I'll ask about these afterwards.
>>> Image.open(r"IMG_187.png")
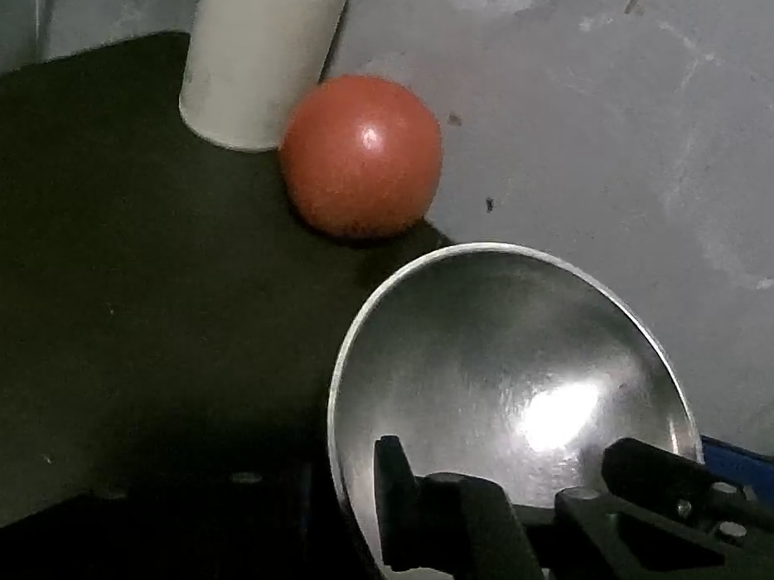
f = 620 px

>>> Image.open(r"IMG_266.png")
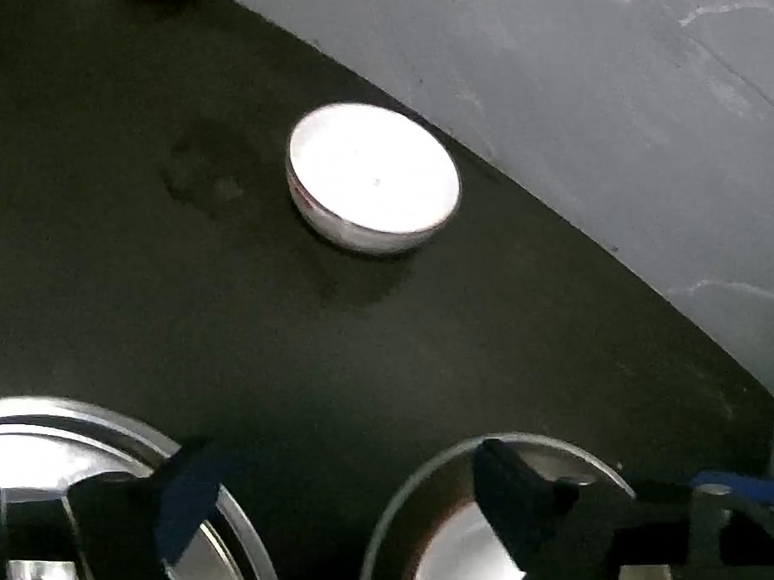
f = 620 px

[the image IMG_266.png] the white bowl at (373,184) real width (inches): 3.4
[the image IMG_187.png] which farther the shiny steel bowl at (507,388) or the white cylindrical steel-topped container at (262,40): white cylindrical steel-topped container
